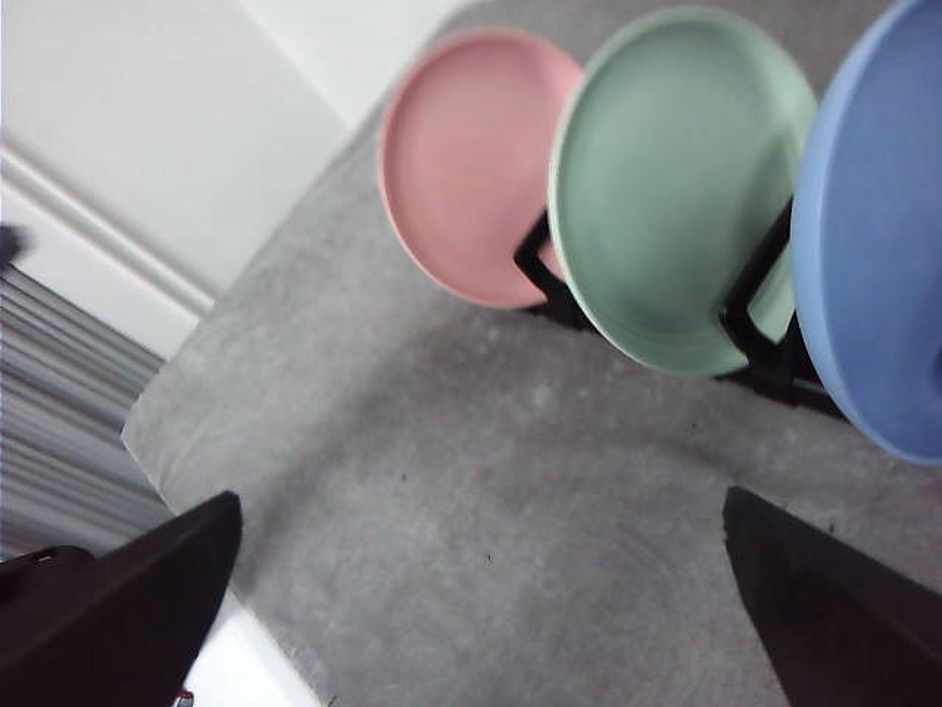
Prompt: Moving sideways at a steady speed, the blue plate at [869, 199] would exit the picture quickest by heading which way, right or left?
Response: right

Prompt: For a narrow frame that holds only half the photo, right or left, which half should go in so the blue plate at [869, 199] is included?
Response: right

